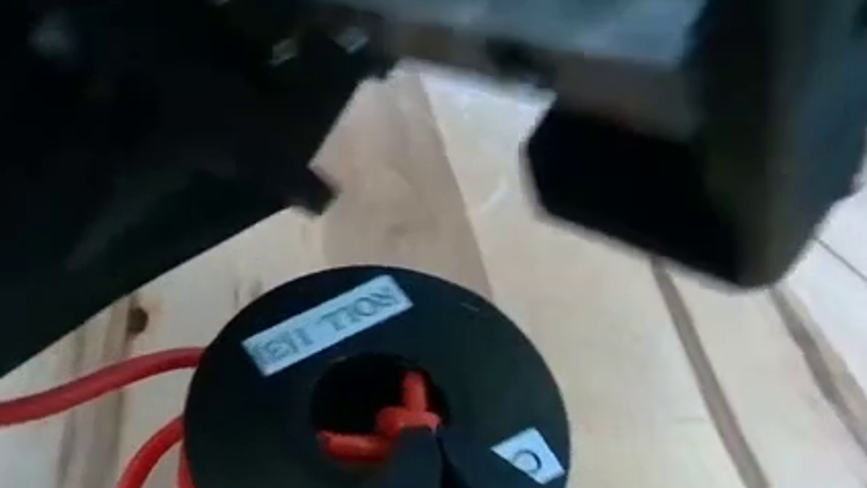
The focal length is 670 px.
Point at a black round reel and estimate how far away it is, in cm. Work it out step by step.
Pixel: (314, 339)
Endpoints: (187, 459), (537, 354)
Size in the image = √((537 − 187)² + (459 − 354)²) = 365 px
Real size ≈ 6.2 cm
Distance = focal length × real size ÷ size in the image = 670 × 6.2 ÷ 365 = 11.4 cm
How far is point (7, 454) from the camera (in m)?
0.124
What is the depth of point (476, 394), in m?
0.111
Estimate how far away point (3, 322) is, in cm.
9.5
